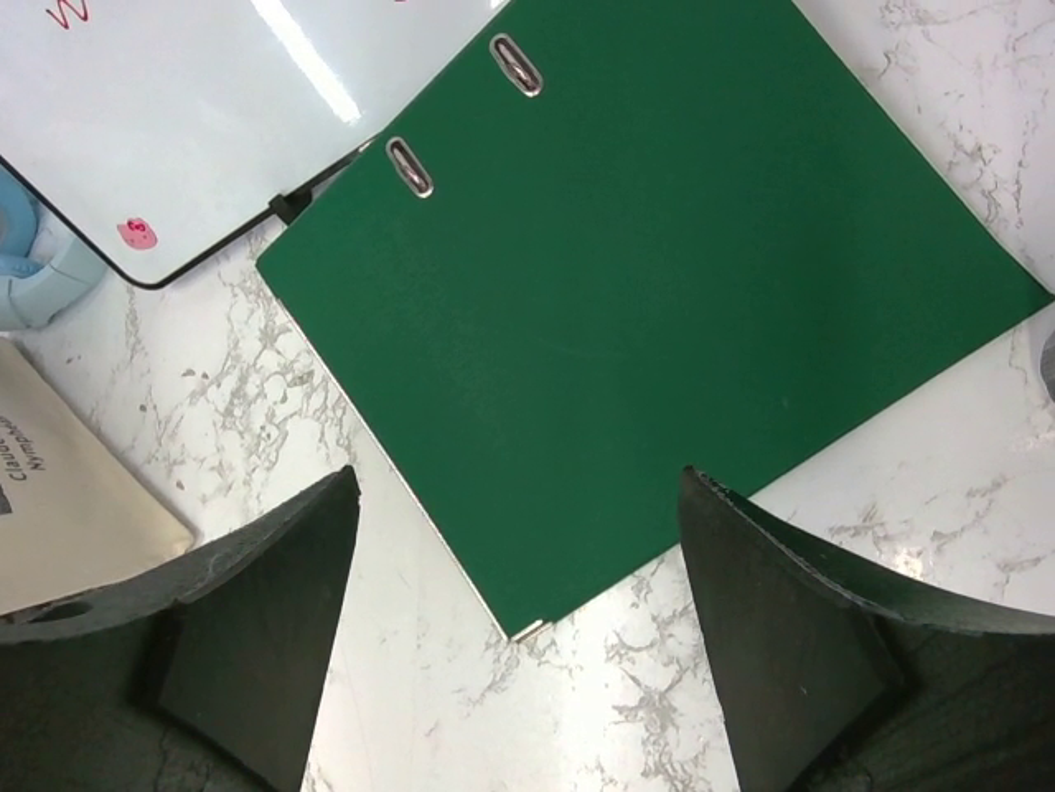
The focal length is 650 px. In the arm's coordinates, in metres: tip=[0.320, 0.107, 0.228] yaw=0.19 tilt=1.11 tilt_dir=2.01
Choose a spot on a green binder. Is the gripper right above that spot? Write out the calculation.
Green binder: at (679, 256)
Spot straight below the gripper: (701, 503)
Offset right in the picture ≈ 0.003 m
Offset up in the picture ≈ 0.123 m
Picture right, in the arm's axes = (cos(yaw), sin(yaw)) = (cos(0.19), sin(0.19)) = (0.982, 0.189)
Picture up, in the arm's axes = (-sin(yaw), cos(yaw)) = (-0.189, 0.982)
Move = offset right × picture right + offset up × picture up = 0.003 × (0.982, 0.189) + 0.123 × (-0.189, 0.982) = (-0.020, 0.121) m
New position = tip + move = (0.320, 0.107) + (-0.020, 0.121) = (0.300, 0.228) m
Length of the move = √((-0.020)² + 0.121²) = 0.123 m
Lined up (within 0.02 m)? 0.123 ≥ 0.02, so no
